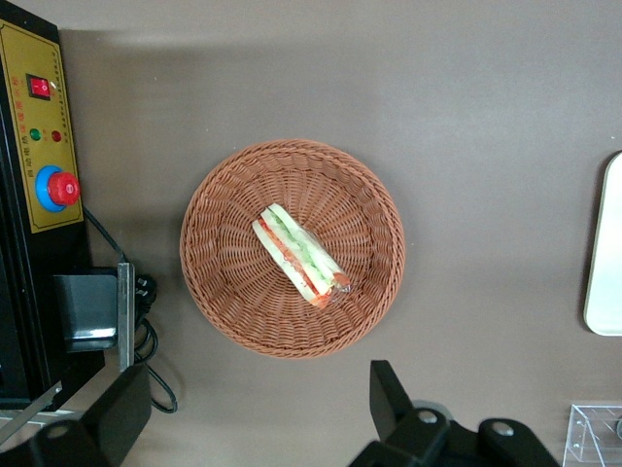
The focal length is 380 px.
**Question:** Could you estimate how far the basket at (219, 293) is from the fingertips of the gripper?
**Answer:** 387 mm

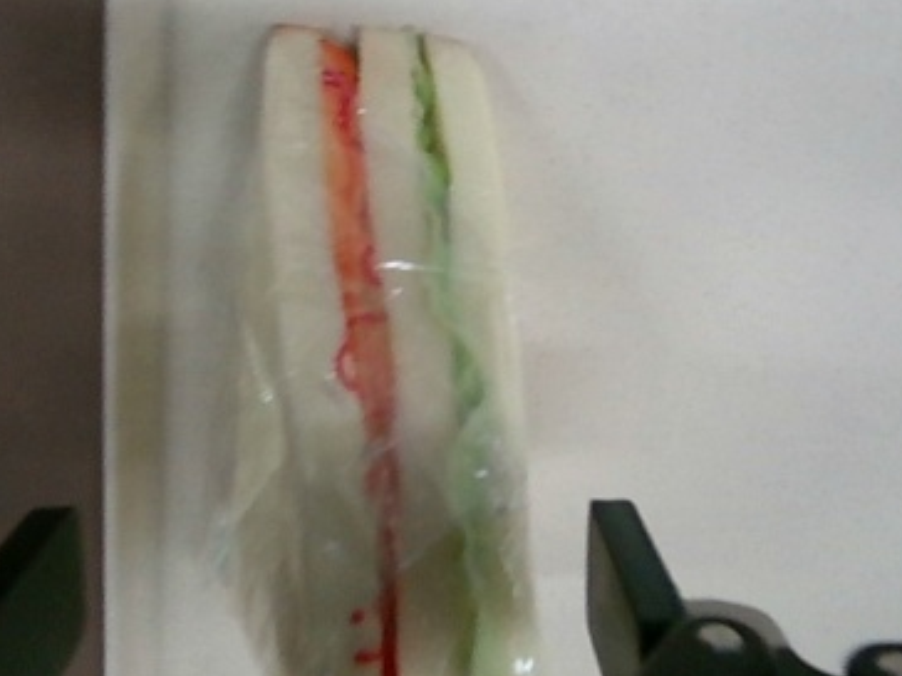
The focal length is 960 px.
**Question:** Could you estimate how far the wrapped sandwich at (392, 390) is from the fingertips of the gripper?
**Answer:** 23 mm

